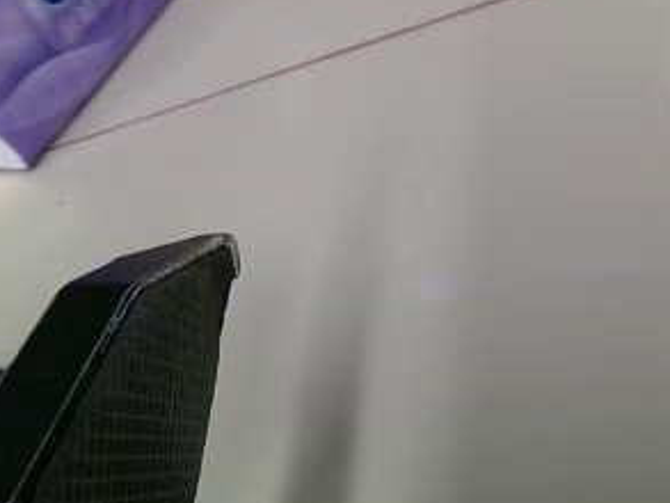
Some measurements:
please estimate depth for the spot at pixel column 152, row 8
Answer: 35.3 cm.
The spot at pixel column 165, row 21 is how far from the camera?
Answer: 34.1 cm.
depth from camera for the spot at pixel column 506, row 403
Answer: 16.4 cm.
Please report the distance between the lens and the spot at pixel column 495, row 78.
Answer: 22.6 cm.
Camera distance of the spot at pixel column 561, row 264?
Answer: 17.9 cm.
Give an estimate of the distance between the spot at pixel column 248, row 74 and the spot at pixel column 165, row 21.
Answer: 6.9 cm.
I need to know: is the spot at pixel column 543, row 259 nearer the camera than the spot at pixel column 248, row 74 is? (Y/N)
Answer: Y.
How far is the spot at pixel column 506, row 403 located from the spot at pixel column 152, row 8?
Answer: 24.7 cm.
